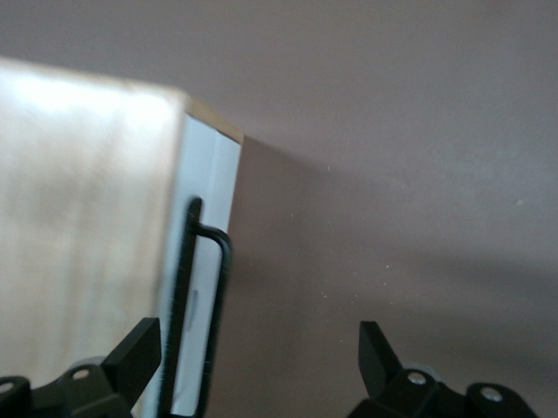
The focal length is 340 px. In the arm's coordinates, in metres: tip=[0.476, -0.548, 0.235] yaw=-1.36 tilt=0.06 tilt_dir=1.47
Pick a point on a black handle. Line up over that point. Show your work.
Black handle: pixel (220, 292)
Where the gripper would land: (284, 250)
Gap right in the picture ≈ -0.039 m
Gap up in the picture ≈ -0.002 m
Picture right, in the arm's axes = (cos(yaw), sin(yaw)) = (cos(-1.36), sin(-1.36)) = (0.209, -0.978)
Picture up, in the arm's axes = (-sin(yaw), cos(yaw)) = (0.978, 0.209)
Move = gap right × picture right + gap up × picture up = -0.039 × (0.209, -0.978) + (-0.002) × (0.978, 0.209) = (-0.010, 0.038) m
New position = tip + move = (0.476, -0.548) + (-0.010, 0.038) = (0.466, -0.510) m
Length of the move = √((-0.010)² + 0.038²) = 0.039 m
Lined up to begin with (within 0.02 m)? 0.039 ≥ 0.02, so no
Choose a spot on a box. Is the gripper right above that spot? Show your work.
Box: pixel (79, 219)
Where the gripper would land: (284, 250)
Gap right in the picture ≈ -0.111 m
Gap up in the picture ≈ 0.058 m
Picture right, in the arm's axes = (cos(yaw), sin(yaw)) = (cos(-1.36), sin(-1.36)) = (0.209, -0.978)
Picture up, in the arm's axes = (-sin(yaw), cos(yaw)) = (0.978, 0.209)
Move = gap right × picture right + gap up × picture up = -0.111 × (0.209, -0.978) + 0.058 × (0.978, 0.209) = (0.034, 0.121) m
New position = tip + move = (0.476, -0.548) + (0.034, 0.121) = (0.510, -0.427) m
Length of the move = √(0.034² + 0.121²) = 0.126 m
Lined up (within 0.02 m)? 0.126 ≥ 0.02, so no
